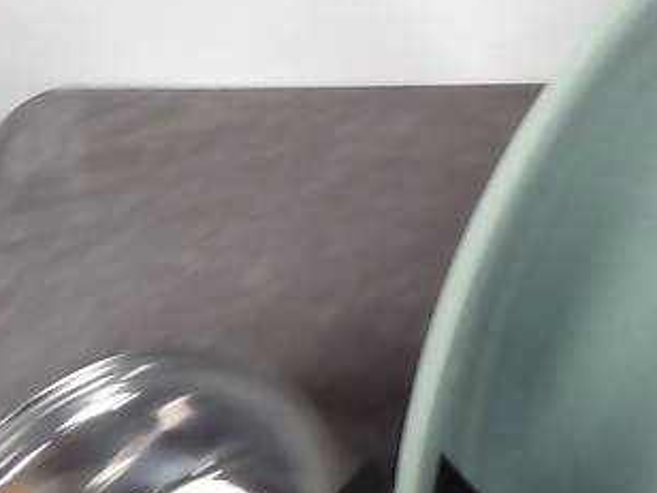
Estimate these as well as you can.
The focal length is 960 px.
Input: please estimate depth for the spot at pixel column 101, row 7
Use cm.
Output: About 89.7 centimetres
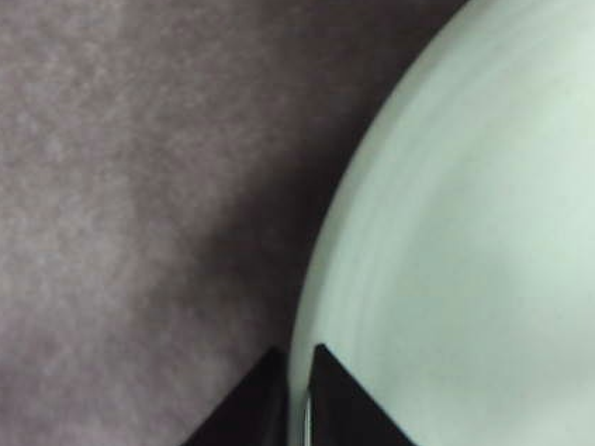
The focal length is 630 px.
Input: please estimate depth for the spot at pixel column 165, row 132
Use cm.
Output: About 12.3 centimetres
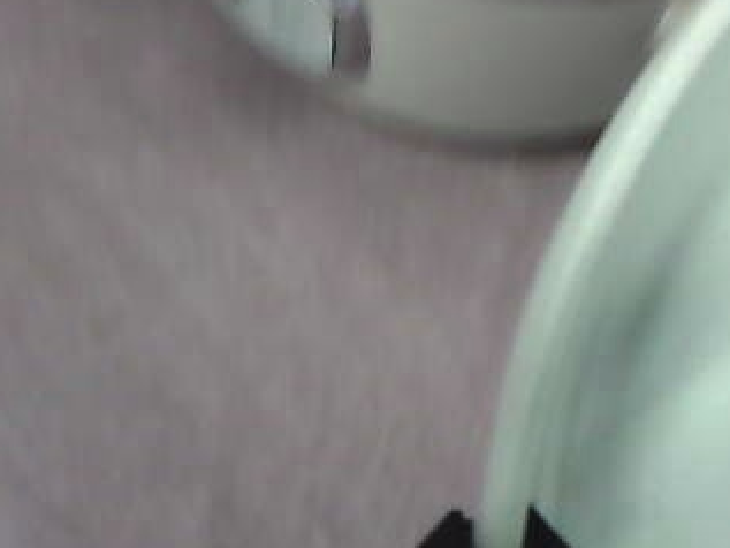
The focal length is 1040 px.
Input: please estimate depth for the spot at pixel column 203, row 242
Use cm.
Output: About 40.8 centimetres
